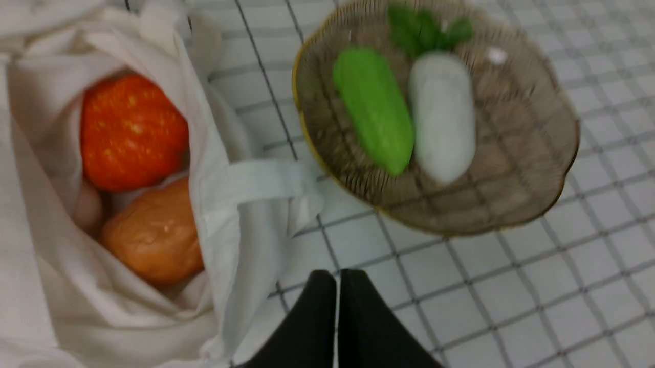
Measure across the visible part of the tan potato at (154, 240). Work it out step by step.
True size: about 5.9 cm
Opposite edges: (139, 197), (171, 285)
Size in pixels = sqrt((171 - 139)^2 + (285 - 197)^2) = 94 px
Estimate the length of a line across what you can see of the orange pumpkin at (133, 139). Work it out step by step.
True size: about 7.5 cm
Opposite edges: (124, 75), (141, 187)
Size in pixels = sqrt((141 - 124)^2 + (187 - 75)^2) = 113 px
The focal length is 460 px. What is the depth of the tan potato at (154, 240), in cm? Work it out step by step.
Depth = focal length * true size / size in pixels = 460 * 5.9 / 94 = 28.9 cm
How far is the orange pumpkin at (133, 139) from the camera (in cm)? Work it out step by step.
Depth = focal length * true size / size in pixels = 460 * 7.5 / 113 = 30.5 cm
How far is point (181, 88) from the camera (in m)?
0.301
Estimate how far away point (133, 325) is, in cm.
24.3
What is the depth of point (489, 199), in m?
0.388
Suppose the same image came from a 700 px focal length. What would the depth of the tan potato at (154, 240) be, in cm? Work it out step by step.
Depth = focal length * true size / size in pixels = 700 * 5.9 / 94 = 43.9 cm
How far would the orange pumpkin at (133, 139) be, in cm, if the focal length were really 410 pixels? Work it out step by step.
Depth = focal length * true size / size in pixels = 410 * 7.5 / 113 = 27.2 cm
